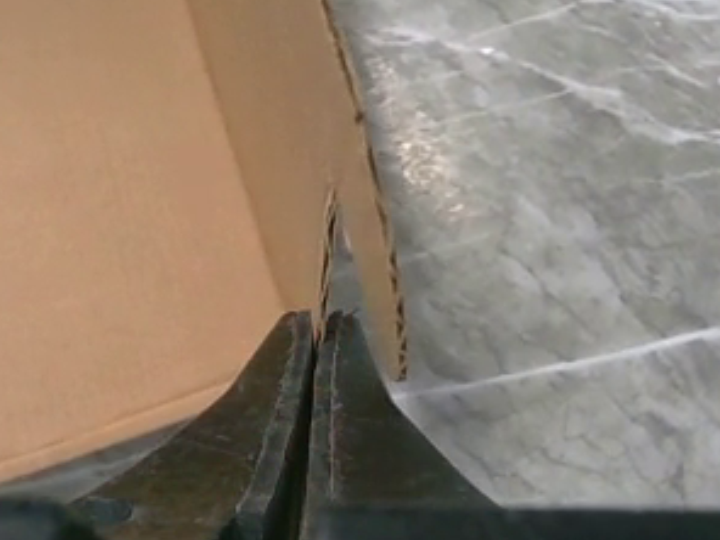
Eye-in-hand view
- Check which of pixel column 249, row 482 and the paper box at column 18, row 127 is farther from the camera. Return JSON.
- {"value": "paper box at column 18, row 127"}
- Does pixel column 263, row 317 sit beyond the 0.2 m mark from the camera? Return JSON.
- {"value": true}
